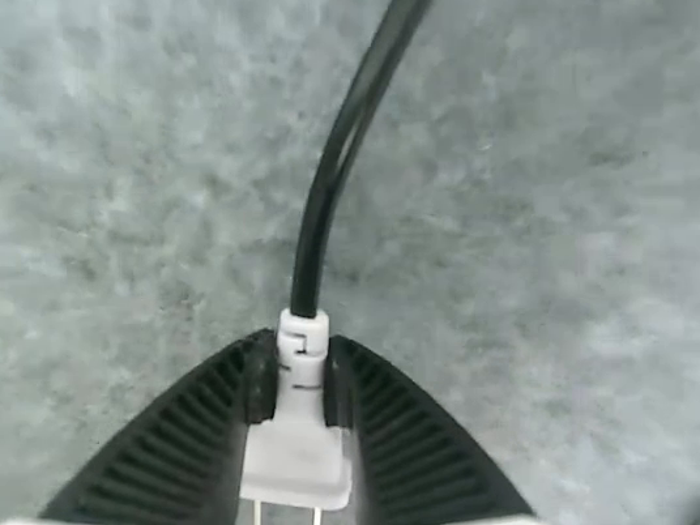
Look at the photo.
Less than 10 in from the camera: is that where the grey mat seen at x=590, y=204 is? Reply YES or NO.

YES.

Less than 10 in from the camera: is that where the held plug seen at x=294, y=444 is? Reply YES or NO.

YES.

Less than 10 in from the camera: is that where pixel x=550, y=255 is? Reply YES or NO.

YES.

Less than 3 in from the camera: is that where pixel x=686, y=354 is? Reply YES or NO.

NO.

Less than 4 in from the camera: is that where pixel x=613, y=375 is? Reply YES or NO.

NO.

